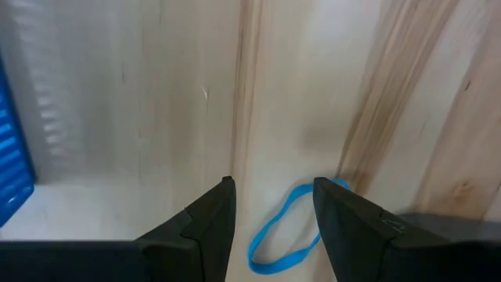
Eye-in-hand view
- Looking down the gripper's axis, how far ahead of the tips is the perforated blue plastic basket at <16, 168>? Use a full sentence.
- The approach depth from the fingertips to the perforated blue plastic basket at <16, 168> is about 1.8 cm.
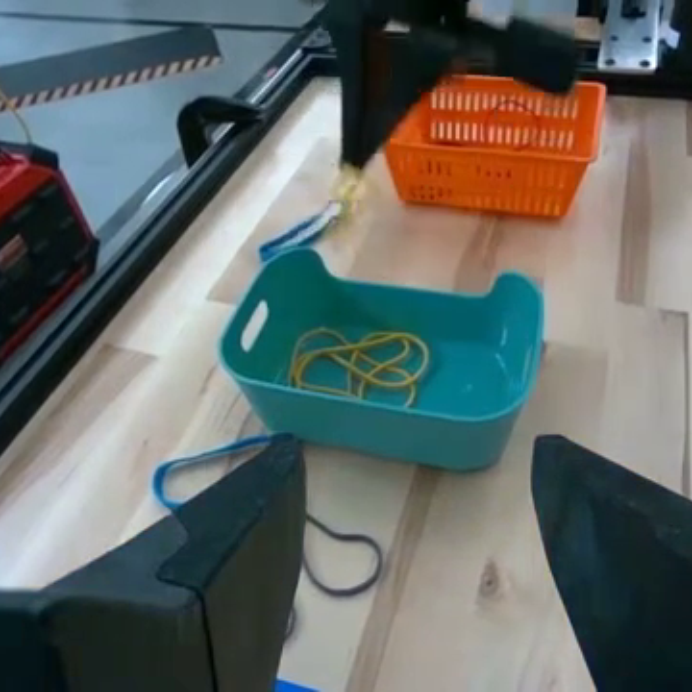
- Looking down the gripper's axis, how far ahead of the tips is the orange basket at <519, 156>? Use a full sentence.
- The approach depth from the fingertips to the orange basket at <519, 156> is about 34.2 cm.
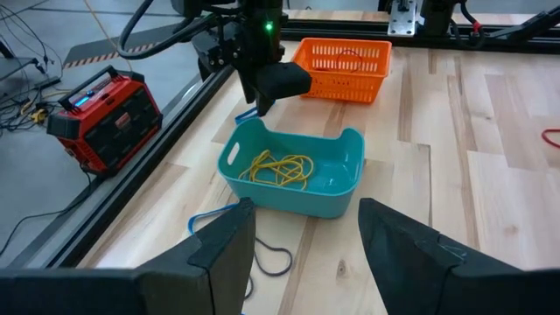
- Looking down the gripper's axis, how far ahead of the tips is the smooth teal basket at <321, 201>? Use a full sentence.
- The approach depth from the fingertips to the smooth teal basket at <321, 201> is about 15.5 cm.
